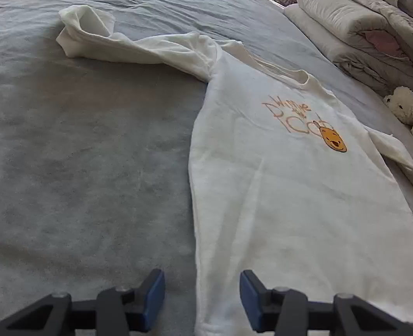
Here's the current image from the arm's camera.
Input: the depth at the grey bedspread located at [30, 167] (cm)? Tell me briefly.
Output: Close to 17.6 centimeters.
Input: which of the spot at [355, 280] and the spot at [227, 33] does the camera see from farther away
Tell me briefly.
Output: The spot at [227, 33] is further.
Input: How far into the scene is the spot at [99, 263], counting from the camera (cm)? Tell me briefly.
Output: 15.1 centimeters, roughly.
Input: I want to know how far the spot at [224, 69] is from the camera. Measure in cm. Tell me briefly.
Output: Roughly 36.0 centimeters from the viewpoint.
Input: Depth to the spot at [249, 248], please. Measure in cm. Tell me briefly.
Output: Roughly 19.5 centimeters from the viewpoint.
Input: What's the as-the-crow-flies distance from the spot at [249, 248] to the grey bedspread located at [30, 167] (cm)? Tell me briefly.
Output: I get 16.3 centimeters.
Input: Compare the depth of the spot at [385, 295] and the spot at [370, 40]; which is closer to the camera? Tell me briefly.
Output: The spot at [385, 295] is closer to the camera.
